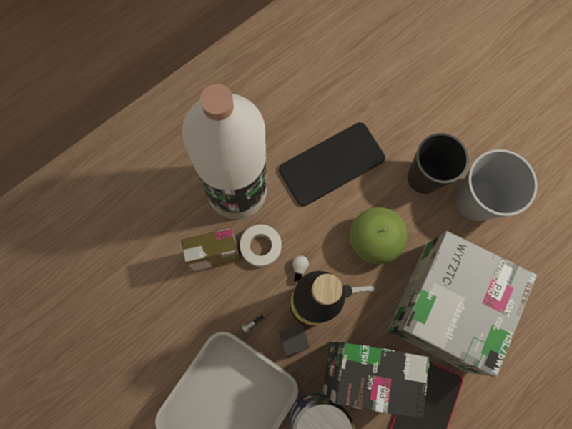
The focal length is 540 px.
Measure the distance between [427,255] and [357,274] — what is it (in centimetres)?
10.2

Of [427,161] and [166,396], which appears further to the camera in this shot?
[427,161]

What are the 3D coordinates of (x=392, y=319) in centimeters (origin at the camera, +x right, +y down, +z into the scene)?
(14.9, 14.7, 75.7)

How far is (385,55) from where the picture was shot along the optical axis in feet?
2.821

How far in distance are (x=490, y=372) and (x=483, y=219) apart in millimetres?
224

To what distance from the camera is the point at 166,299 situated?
0.764 m

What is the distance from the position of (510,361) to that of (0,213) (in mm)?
757

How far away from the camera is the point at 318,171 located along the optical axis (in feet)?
2.639

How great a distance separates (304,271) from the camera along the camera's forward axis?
0.763 meters

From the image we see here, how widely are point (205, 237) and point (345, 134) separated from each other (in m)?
0.275

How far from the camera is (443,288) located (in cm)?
67.9

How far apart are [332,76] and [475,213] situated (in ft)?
0.987

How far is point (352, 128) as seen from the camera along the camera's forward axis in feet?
2.694

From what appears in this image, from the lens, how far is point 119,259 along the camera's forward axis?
77.5 cm

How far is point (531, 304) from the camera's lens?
77.6 cm

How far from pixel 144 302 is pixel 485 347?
1.495 ft

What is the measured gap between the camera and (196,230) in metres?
0.787

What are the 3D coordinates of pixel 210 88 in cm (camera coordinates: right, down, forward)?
(-7.0, -11.7, 50.2)

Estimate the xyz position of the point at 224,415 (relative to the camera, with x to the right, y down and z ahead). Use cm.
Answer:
(-8.2, 26.9, 72.8)

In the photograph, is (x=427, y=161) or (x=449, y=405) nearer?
(x=449, y=405)
